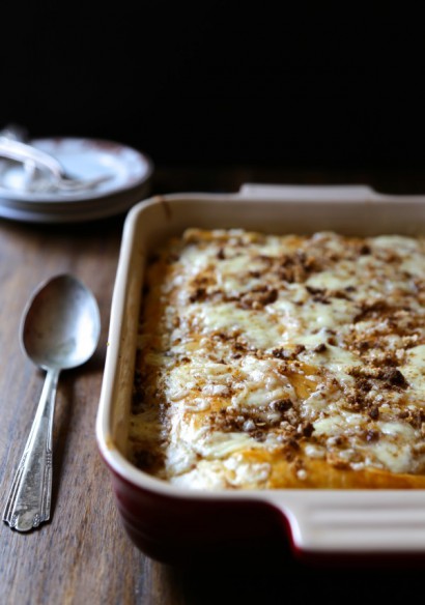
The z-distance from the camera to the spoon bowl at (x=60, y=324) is 64 cm.
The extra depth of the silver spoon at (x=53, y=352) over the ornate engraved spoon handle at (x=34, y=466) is 8 cm.
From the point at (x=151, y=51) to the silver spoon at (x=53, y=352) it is 37 cm.
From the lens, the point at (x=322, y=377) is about 54 cm away.
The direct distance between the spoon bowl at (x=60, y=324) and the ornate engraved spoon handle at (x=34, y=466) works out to 12 cm.
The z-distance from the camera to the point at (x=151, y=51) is 90 cm.
